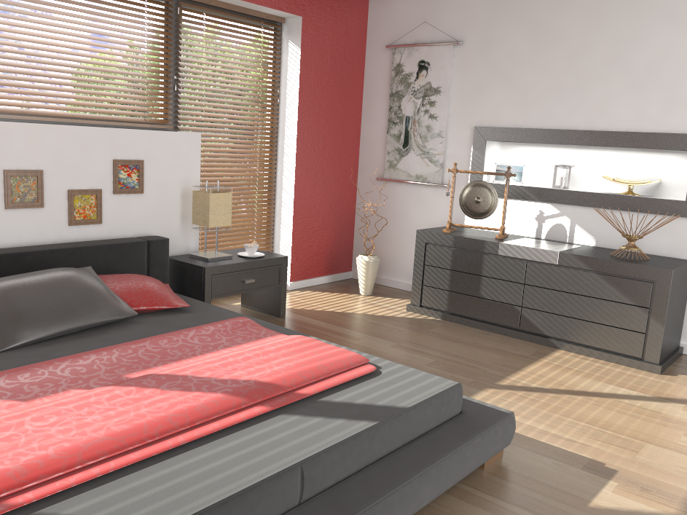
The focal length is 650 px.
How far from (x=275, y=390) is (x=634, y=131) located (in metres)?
3.17

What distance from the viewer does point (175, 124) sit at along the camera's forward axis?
14.3ft

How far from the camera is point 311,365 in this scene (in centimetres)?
245

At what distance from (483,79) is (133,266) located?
2.87 m

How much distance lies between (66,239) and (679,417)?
330cm

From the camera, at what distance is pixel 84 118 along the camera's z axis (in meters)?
3.86

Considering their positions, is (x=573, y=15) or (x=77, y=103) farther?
(x=573, y=15)

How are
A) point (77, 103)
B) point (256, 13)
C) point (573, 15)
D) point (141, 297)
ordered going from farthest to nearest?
1. point (256, 13)
2. point (573, 15)
3. point (77, 103)
4. point (141, 297)

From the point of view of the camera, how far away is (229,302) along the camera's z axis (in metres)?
4.69

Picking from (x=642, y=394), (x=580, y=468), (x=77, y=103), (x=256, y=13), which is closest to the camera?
(x=580, y=468)

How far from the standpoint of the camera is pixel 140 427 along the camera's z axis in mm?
1846

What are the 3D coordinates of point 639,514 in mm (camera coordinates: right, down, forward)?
(1016, 884, 2230)

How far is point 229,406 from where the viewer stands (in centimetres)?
206

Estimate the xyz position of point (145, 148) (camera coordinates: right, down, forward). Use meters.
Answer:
(-1.19, -0.66, 3.87)

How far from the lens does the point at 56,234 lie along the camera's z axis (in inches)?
139

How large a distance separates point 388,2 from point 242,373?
3.95 m

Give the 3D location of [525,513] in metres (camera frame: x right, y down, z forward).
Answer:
(0.62, 0.87, 2.19)

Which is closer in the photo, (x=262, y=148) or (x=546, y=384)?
(x=546, y=384)

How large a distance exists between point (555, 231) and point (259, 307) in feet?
7.07

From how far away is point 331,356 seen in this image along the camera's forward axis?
2562 mm

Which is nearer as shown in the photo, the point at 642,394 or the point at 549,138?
the point at 642,394

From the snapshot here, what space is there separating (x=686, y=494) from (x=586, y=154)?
2.83 metres

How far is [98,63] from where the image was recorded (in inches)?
152
